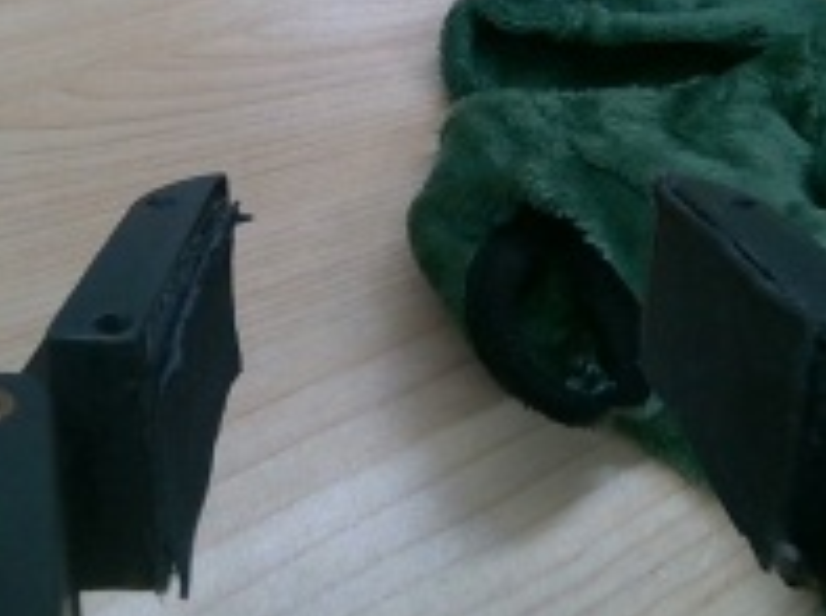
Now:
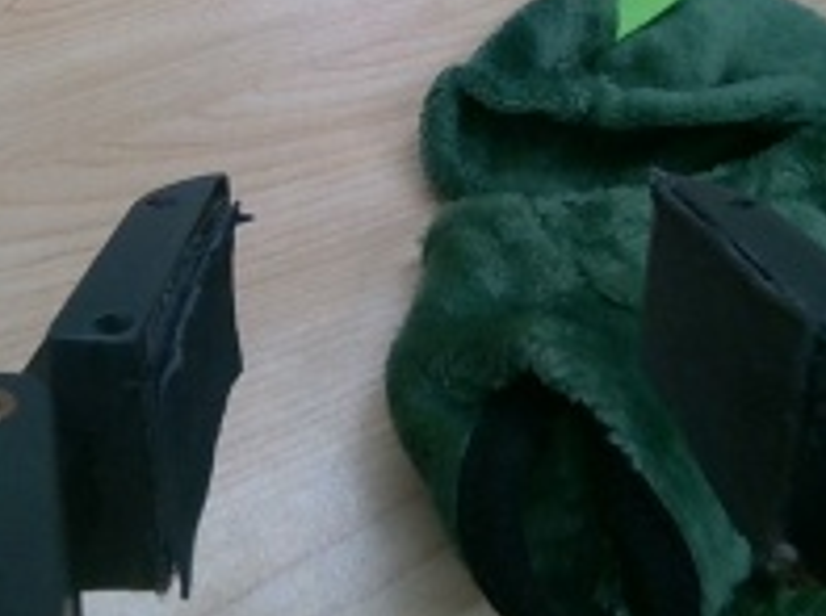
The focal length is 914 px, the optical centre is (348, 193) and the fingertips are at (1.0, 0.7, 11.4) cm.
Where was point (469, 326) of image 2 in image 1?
[477, 181]
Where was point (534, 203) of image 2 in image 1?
[534, 97]
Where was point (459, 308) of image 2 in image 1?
[469, 173]
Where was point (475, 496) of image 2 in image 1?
[478, 290]
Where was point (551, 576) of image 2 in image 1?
[538, 343]
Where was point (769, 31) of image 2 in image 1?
out of view
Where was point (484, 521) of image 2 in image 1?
[486, 303]
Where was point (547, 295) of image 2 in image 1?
[542, 162]
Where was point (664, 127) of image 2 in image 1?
[646, 43]
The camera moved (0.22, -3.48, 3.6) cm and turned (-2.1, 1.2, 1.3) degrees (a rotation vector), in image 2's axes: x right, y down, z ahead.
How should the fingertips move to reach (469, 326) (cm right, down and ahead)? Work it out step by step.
In image 1: (477, 181)
Lens distortion: small
Without the rotation = (477, 181) rotated by (2.1, -1.2, -1.3) degrees = (457, 145)
Shift in y = 145 - 326 = -181 px
Pixels from centre = 145 - 193 = -48 px
Depth = (focal length * move down - pixels from centre * move ahead) / shift = (914 * (-3.48) - (-48) * 3.6) / (-181) = (-3180.72 - (-172.8)) / (-181) = -3007.92 / (-181) = 16.6 cm
Right of the camera = (x - centre x) * depth / focal length = (469 - 348) * 16.6 / 914 = 2.2 cm
Down from the camera = (y - centre y) * depth / focal length = (326 - 193) * 16.6 / 914 = 2.4 cm
Offset = (right, down, depth) - fingertips = (2.2, 2.4, 16.6) - (1.0, 0.7, 11.4) = (1.2, 1.7, 5.2) cm
Between the fingers? no
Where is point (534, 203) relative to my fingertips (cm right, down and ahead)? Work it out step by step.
In image 1: (534, 97)
Lens distortion: small
Without the rotation = (534, 97) rotated by (2.1, -1.2, -1.3) degrees = (512, 59)
Shift in y = 59 - 203 = -144 px
Pixels from centre = 59 - 193 = -134 px
Depth = (focal length * move down - pixels from centre * move ahead) / shift = (914 * (-3.48) - (-134) * 3.6) / (-144) = (-3180.72 - (-482.4)) / (-144) = -2698.32 / (-144) = 18.7 cm
Right of the camera = (x - centre x) * depth / focal length = (534 - 348) * 18.7 / 914 = 3.8 cm
Down from the camera = (y - centre y) * depth / focal length = (203 - 193) * 18.7 / 914 = 0.2 cm
Offset = (right, down, depth) - fingertips = (3.8, 0.2, 18.7) - (1.0, 0.7, 11.4) = (2.8, -0.5, 7.3) cm
Between the fingers? no
